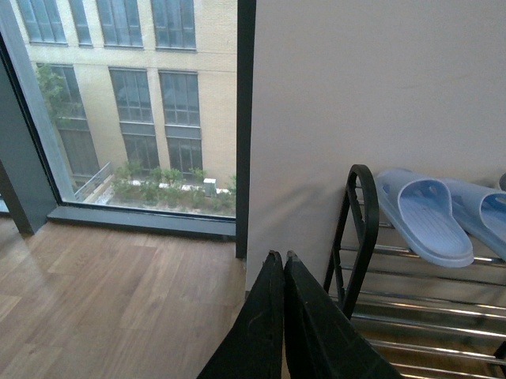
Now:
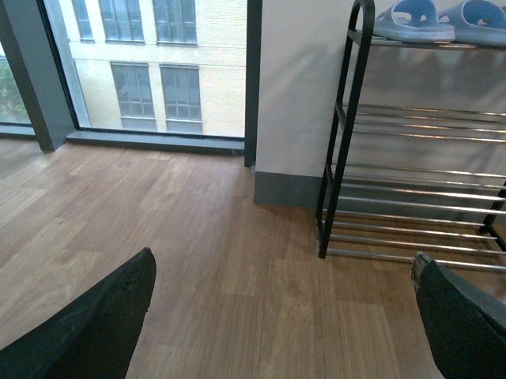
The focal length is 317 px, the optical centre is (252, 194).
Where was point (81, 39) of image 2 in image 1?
[80, 44]
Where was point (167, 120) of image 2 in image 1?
[166, 126]
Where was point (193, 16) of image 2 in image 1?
[192, 21]
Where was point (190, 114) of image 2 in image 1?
[189, 118]
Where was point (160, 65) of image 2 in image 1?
[159, 70]
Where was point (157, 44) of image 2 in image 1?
[156, 50]
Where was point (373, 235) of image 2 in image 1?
hidden
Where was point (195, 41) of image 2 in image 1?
[194, 47]
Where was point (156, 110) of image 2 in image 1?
[154, 115]
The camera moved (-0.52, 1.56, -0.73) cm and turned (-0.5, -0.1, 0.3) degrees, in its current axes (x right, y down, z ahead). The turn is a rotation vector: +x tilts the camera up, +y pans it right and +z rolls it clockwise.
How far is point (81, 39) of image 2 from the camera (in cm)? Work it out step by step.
Match in image 1: (80, 44)
Lens distortion: small
Corrected for the turn = (80, 44) rotated by (0.5, 0.1, -0.3) degrees = (79, 42)
Disparity in y = 42 - 39 = 3 px, too small to triangulate
Depth by eye ~ 132.3 cm
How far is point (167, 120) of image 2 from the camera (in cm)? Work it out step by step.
Match in image 1: (166, 126)
Lens distortion: small
Corrected for the turn = (166, 126) rotated by (0.5, 0.1, -0.3) degrees = (166, 124)
Disparity in y = 124 - 120 = 4 px, too small to triangulate
Depth by eye ~ 147.1 cm
